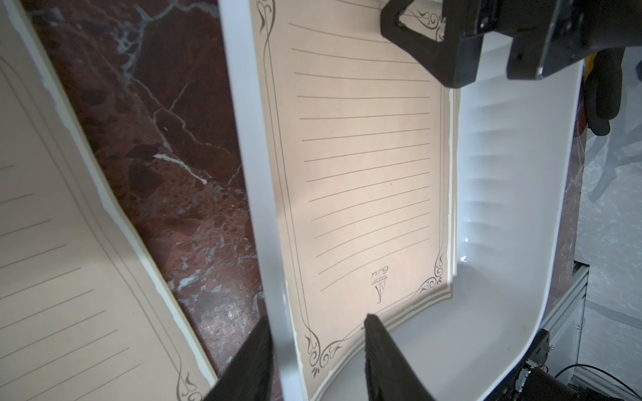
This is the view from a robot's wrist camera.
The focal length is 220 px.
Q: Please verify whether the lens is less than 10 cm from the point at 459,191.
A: no
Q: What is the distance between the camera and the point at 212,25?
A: ~11.8 cm
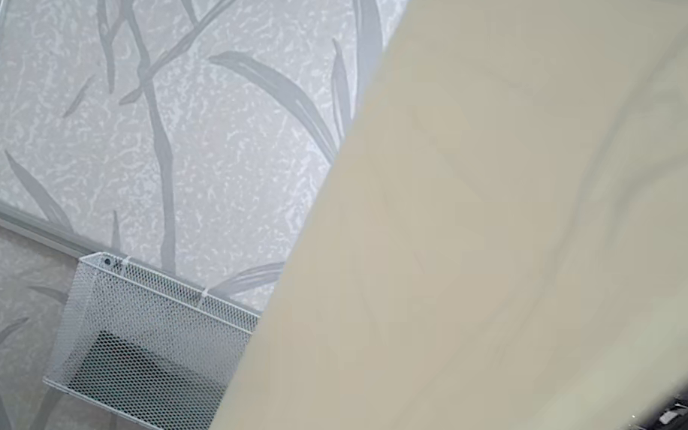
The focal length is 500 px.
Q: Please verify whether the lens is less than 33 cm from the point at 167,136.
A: no
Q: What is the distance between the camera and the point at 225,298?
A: ~77.0 cm
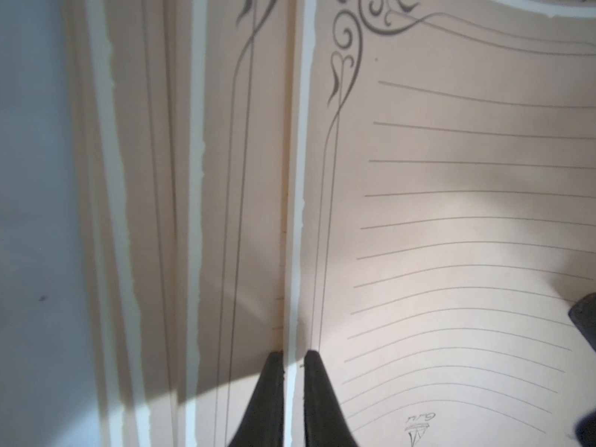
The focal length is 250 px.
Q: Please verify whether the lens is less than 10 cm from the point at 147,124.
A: yes
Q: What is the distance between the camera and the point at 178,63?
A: ~6.0 cm
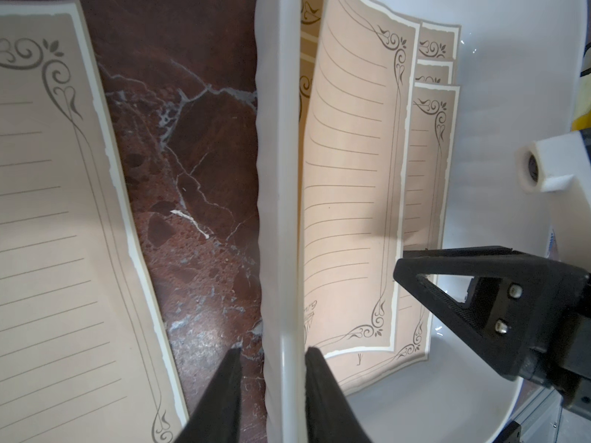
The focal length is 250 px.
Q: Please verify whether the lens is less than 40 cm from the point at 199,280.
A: yes
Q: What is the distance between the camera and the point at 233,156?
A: ~15.3 cm
